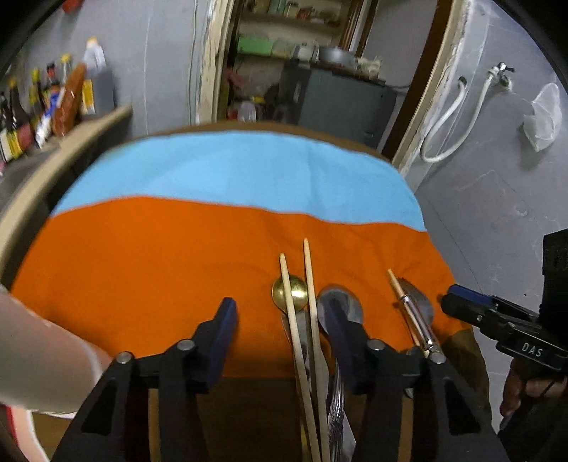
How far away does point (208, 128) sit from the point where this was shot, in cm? ~29.3 cm
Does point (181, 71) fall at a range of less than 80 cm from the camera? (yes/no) yes
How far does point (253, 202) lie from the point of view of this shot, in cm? ~21.2 cm
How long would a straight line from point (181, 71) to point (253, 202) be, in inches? ~20.0 in
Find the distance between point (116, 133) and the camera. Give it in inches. ~18.2 in
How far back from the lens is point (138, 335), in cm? ~11.7 cm
